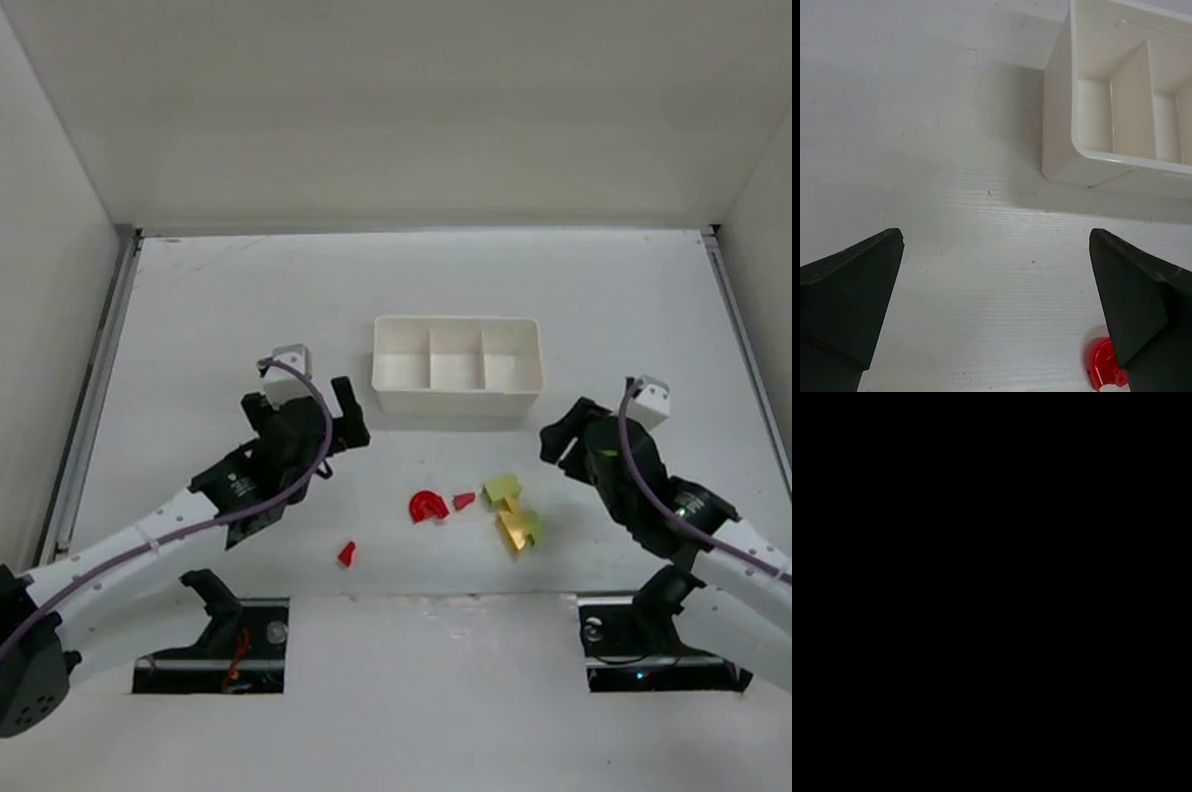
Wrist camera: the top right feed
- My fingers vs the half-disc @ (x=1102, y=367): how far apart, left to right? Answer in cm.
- right by 8 cm
